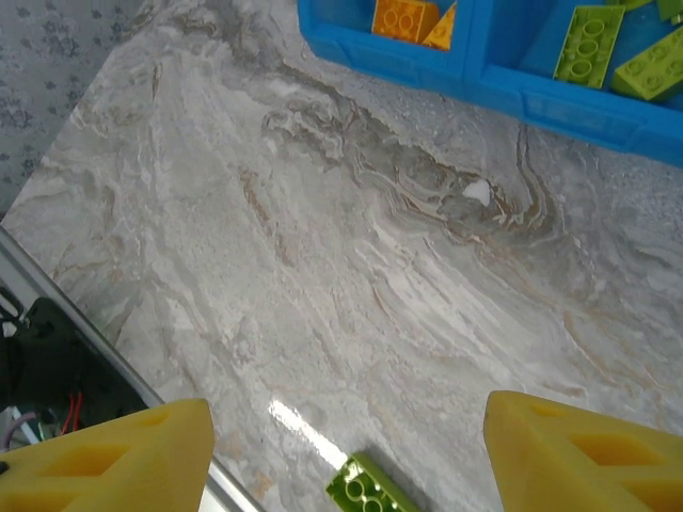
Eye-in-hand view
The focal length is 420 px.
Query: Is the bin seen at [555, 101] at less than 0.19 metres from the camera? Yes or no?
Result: no
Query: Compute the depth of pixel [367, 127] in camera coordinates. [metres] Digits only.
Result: 0.367
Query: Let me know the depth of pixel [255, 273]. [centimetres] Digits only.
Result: 37.2
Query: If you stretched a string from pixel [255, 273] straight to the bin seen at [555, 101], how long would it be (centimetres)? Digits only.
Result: 26.4
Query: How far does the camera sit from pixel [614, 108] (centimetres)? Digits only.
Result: 24.0
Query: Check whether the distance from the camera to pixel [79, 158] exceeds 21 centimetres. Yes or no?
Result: yes
